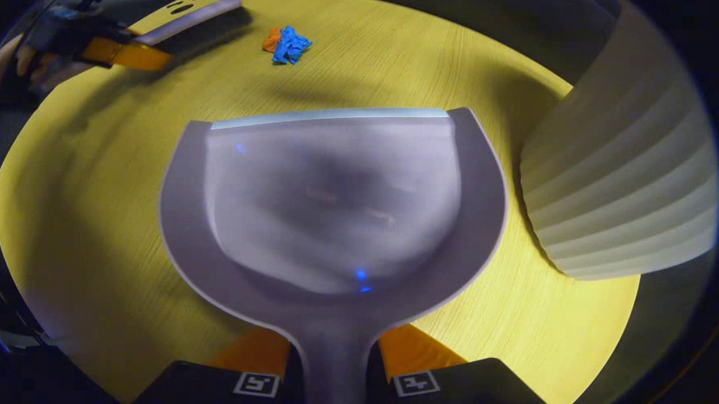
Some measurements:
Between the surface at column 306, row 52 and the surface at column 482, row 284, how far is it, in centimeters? Measured point to point, the surface at column 482, row 284 and the surface at column 306, row 52 are 29.9 centimeters apart.
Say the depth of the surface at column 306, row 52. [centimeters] Along the camera's viewing axis, the surface at column 306, row 52 is 23.6 centimeters out.
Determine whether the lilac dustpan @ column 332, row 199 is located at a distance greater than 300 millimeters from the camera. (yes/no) No.
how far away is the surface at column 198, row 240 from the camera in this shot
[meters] From the lens, the surface at column 198, row 240 is about 0.122 meters away.
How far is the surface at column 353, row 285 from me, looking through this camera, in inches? From where the picture was taken, the surface at column 353, row 285 is about 5.3 inches away.
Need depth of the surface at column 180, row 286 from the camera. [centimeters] The camera sees the surface at column 180, row 286 at a depth of 14.0 centimeters.
